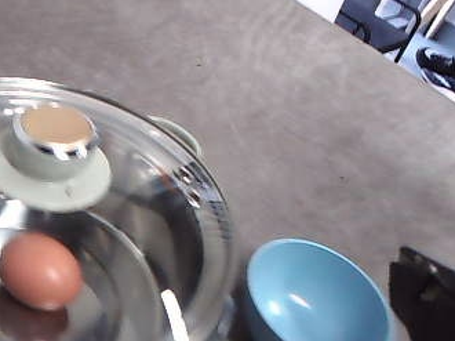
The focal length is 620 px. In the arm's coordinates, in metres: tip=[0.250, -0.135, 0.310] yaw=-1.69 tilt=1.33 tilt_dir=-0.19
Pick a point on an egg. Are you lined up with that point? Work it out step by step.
Egg: pixel (39, 269)
Where the gripper would land if it went straight down: below the image
Offset right in the image ≈ -0.038 m
Offset up in the image ≈ 0.192 m
Image right, in the arm's axes = (cos(yaw), sin(yaw)) = (cos(-1.69), sin(-1.69)) = (-0.119, -0.993)
Image up, in the arm's axes = (-sin(yaw), cos(yaw)) = (0.993, -0.119)
Move = offset right * image right + offset up * image up = -0.038 * (-0.119, -0.993) + 0.192 * (0.993, -0.119) = (0.195, 0.015) m
Goal = tip + move = (0.250, -0.135) + (0.195, 0.015) = (0.445, -0.120) m
Length of the move = sqrt(0.195^2 + 0.015^2) = 0.196 m
Lined up (within 0.02 m)? 0.196 >= 0.02, so no
